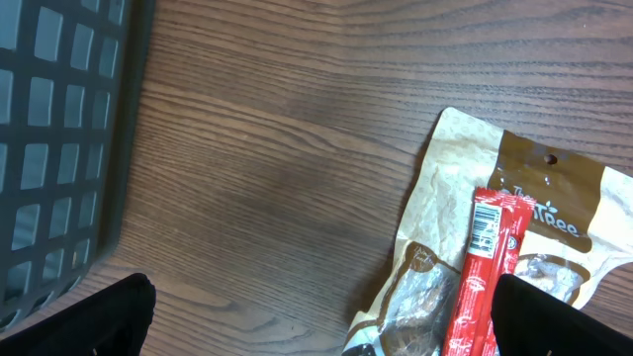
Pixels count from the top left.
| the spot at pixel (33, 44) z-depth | 6.4 inches |
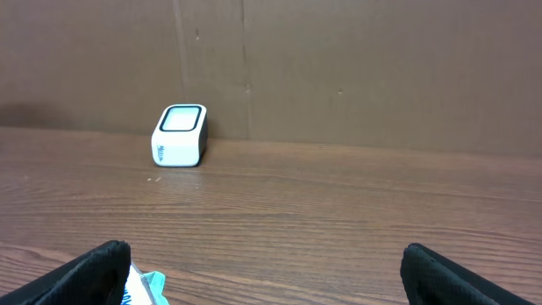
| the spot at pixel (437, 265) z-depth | 3.0 inches |
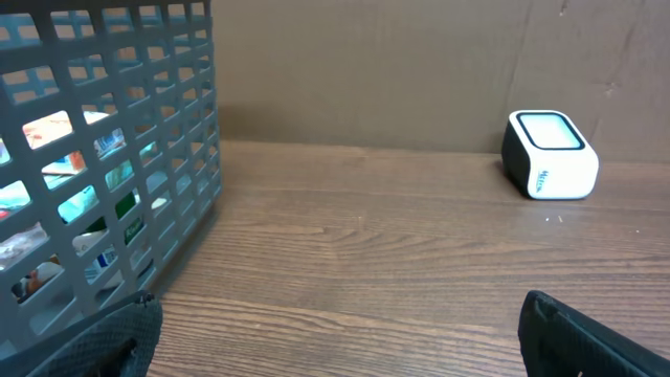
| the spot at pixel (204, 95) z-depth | 13.6 inches |
